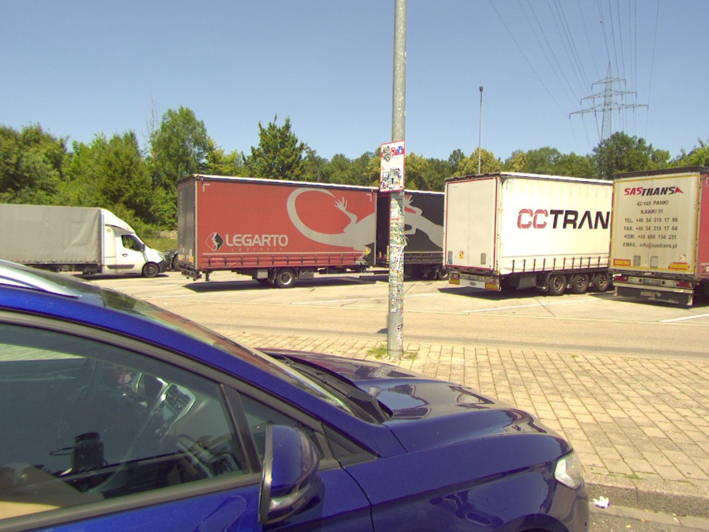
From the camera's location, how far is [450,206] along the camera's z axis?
57.9 ft

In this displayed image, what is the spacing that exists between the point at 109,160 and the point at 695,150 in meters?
44.8

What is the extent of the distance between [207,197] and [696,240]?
609 inches

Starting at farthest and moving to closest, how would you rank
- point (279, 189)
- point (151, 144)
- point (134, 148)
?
point (134, 148), point (151, 144), point (279, 189)

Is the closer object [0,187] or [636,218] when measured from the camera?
[636,218]

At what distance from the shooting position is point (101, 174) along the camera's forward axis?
117ft

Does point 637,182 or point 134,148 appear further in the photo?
point 134,148

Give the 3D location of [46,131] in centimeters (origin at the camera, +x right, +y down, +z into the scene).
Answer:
(-3043, -1270, 4718)

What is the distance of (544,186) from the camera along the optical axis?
678 inches

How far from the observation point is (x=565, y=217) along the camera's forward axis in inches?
712

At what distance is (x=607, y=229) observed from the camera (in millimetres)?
16435

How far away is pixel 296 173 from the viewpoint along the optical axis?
44171mm

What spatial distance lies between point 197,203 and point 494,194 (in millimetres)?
10042

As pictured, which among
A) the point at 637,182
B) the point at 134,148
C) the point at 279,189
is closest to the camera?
the point at 637,182

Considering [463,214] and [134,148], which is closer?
[463,214]

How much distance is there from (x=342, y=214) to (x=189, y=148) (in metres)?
25.2

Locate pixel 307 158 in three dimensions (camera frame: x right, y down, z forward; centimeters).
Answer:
(-450, -983, 4678)

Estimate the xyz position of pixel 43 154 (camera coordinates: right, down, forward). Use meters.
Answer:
(-25.82, -8.87, 39.58)

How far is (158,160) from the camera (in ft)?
141

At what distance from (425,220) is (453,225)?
529cm

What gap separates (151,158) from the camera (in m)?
43.8

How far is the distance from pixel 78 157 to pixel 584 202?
137 feet

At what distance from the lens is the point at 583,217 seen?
1848 centimetres
